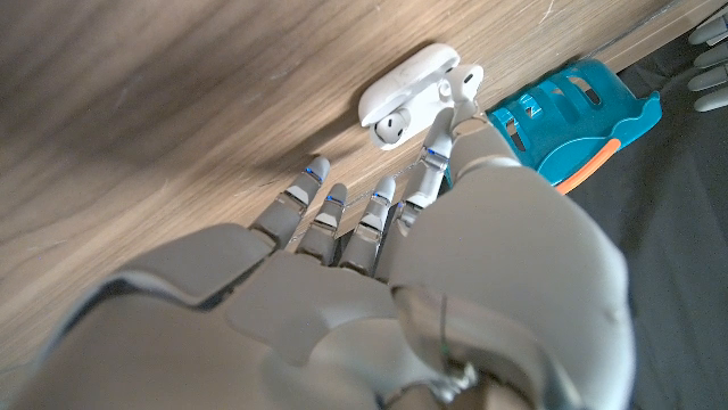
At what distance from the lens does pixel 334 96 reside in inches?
5.28

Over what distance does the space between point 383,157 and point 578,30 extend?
198 mm

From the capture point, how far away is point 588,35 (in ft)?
0.813

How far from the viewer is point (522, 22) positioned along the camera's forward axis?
0.536ft

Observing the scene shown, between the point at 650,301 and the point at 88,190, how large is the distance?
0.854 meters

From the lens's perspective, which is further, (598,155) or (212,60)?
(598,155)

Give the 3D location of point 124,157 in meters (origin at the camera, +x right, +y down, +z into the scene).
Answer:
(-0.099, -0.021, 0.103)

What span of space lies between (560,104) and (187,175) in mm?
341

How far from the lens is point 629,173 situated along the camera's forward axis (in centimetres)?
54.9

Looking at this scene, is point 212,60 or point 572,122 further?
point 572,122

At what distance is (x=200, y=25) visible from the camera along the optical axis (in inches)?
2.94

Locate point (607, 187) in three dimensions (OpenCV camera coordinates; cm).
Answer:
(52.8, -5.4, 55.7)

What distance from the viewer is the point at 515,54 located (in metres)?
0.200

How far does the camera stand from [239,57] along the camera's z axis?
89mm

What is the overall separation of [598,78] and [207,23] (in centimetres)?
36.2

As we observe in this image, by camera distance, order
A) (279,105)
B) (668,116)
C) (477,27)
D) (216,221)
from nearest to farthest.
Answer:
(279,105) → (477,27) → (216,221) → (668,116)

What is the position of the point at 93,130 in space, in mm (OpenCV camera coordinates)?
(-94, -26, 87)

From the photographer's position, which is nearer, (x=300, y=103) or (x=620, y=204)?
(x=300, y=103)

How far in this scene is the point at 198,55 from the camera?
0.268ft

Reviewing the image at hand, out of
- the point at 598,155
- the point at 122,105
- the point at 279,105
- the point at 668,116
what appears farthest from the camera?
the point at 668,116

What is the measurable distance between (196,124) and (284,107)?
0.126 feet

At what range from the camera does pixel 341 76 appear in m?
0.124

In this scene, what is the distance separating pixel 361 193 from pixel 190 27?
0.286 meters
